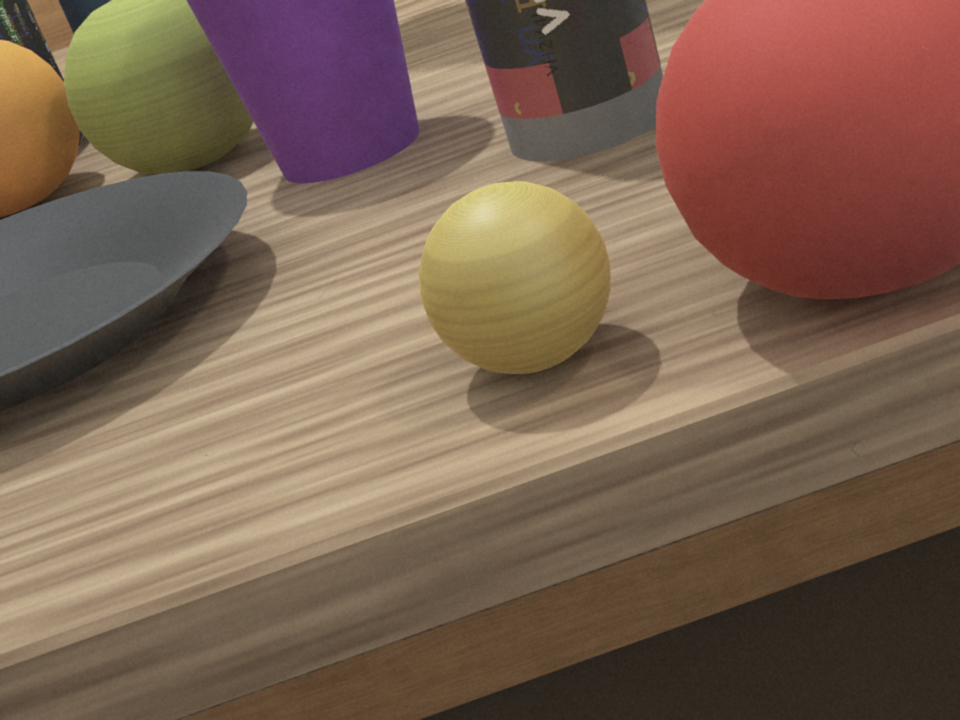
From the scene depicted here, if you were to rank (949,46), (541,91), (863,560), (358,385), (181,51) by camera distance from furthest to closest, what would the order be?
1. (863,560)
2. (181,51)
3. (541,91)
4. (358,385)
5. (949,46)

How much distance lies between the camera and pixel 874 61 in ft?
0.731

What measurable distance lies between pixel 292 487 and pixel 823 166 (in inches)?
5.07

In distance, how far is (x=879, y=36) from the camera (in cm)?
22.4

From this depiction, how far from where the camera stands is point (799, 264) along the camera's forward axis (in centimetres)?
24.3

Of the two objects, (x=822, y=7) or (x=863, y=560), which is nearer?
(x=822, y=7)

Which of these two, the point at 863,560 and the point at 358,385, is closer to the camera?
the point at 358,385

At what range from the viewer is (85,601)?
254 mm

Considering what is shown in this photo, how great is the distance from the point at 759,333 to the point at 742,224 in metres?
0.033

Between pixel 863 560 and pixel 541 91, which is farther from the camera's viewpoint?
pixel 863 560

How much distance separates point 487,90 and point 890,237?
291 mm

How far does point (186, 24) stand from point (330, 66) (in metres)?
0.087

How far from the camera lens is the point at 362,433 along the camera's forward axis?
0.282 m

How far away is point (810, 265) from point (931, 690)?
1.025 meters

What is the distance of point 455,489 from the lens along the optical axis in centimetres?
24.9

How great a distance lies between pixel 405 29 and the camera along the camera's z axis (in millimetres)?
652

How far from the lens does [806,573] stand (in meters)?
1.323

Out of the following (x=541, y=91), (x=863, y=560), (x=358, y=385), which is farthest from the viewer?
(x=863, y=560)

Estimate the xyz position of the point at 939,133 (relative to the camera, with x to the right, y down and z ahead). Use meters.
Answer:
(0.083, -0.041, 0.224)

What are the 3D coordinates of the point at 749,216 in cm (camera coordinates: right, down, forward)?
(5.2, -2.8, 24.1)

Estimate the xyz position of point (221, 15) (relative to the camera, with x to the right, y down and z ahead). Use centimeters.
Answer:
(-8.9, -11.9, 42.8)

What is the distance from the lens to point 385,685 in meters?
1.293

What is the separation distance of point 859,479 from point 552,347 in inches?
43.03
